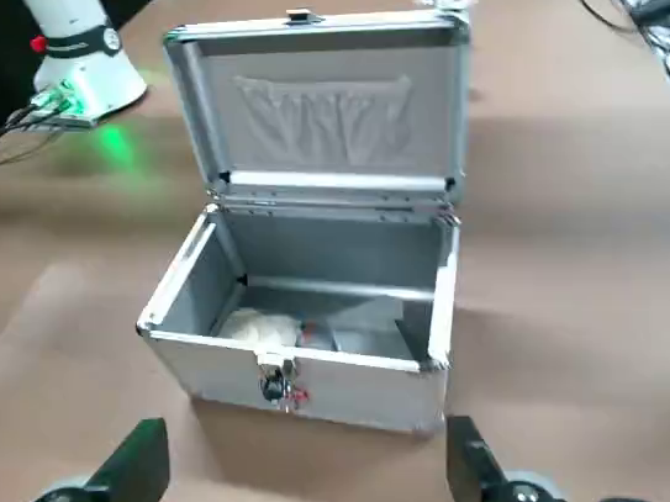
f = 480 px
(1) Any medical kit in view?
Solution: yes
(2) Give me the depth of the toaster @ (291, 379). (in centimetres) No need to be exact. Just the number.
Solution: no toaster in view
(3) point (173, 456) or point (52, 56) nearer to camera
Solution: point (173, 456)
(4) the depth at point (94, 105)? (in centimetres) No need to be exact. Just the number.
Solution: 89
